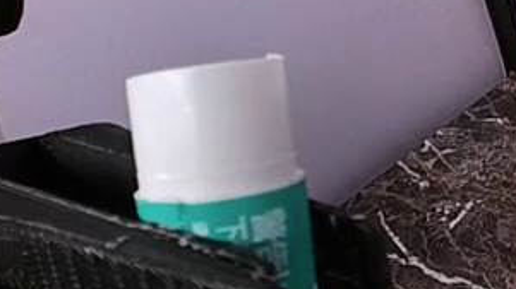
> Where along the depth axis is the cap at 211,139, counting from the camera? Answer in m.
0.071
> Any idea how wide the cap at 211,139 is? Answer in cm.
2.0
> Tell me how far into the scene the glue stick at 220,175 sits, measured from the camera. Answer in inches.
2.8
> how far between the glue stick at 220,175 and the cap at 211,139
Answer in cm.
0.5
